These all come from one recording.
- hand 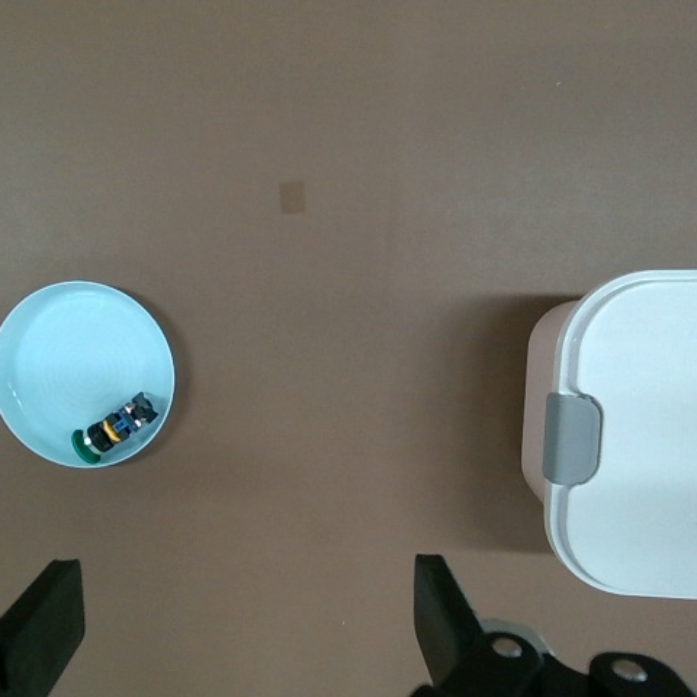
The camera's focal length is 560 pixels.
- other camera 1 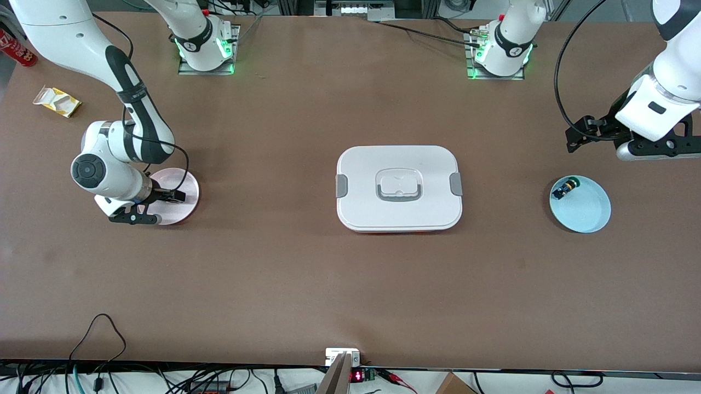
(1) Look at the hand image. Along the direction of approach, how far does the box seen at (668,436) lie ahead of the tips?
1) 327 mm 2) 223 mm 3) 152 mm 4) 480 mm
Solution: 2
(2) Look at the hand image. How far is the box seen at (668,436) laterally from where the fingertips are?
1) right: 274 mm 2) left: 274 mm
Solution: 1
